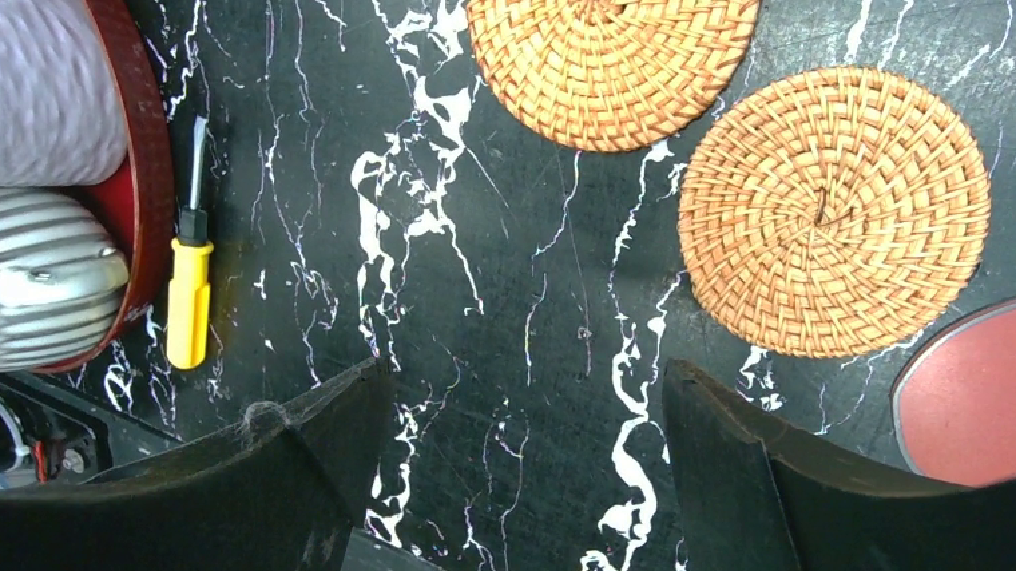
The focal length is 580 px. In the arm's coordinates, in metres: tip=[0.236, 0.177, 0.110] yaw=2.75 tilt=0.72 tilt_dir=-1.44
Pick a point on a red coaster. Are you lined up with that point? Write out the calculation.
Red coaster: pixel (1007, 389)
Where the gripper would land if lowered straight down: (626, 289)
Error right in the image ≈ 0.133 m
Error up in the image ≈ -0.023 m
Image right, in the arm's axes = (cos(yaw), sin(yaw)) = (cos(2.75), sin(2.75)) = (-0.924, 0.382)
Image up, in the arm's axes = (-sin(yaw), cos(yaw)) = (-0.382, -0.924)
Move = error right × image right + error up × image up = 0.133 × (-0.924, 0.382) + (-0.023) × (-0.382, -0.924) = (-0.114, 0.072) m
Target = tip + move = (0.236, 0.177) + (-0.114, 0.072) = (0.122, 0.249) m
Distance to move = √((-0.114)² + 0.072²) = 0.135 m
Lined up (within 0.02 m)? 0.135 ≥ 0.02, so no
